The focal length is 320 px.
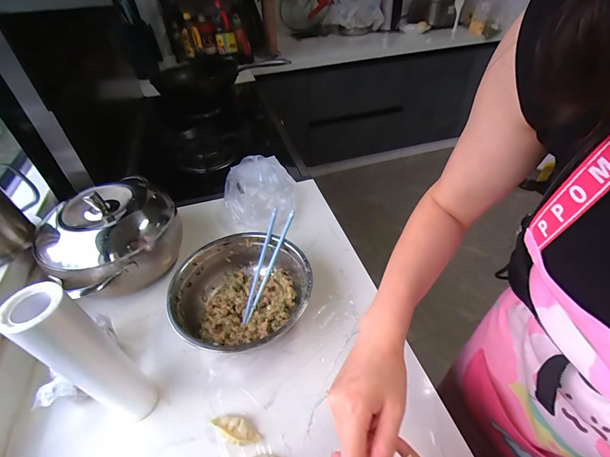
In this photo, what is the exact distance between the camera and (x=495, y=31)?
1860 millimetres

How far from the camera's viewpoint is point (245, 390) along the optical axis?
0.47m

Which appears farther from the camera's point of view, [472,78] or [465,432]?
[472,78]

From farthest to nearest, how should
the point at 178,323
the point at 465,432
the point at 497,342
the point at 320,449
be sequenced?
1. the point at 465,432
2. the point at 497,342
3. the point at 178,323
4. the point at 320,449

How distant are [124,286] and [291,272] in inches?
11.95

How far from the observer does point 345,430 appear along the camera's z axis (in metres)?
0.27

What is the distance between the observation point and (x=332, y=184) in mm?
2254

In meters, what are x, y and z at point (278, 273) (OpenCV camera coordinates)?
(-0.050, 0.086, 0.600)

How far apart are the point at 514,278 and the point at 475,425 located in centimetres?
34.3

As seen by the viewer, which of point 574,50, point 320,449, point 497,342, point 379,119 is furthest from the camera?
point 379,119

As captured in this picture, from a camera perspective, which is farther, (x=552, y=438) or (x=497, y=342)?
(x=497, y=342)

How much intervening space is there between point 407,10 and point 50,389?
251.0 cm

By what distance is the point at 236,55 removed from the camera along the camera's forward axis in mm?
1582

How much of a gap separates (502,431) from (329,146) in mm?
1915

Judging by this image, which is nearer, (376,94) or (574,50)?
(574,50)

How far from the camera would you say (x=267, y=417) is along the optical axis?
0.45 meters

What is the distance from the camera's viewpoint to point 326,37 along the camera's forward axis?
2070 mm

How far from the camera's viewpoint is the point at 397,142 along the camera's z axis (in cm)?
232.9

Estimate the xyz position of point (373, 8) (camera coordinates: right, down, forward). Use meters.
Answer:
(0.433, -1.396, 2.001)

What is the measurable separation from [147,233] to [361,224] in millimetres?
1638

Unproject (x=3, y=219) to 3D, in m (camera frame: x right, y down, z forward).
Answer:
(-0.513, -0.016, 0.537)

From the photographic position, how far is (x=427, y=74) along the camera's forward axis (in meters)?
1.85

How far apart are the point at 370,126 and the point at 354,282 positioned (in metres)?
1.76
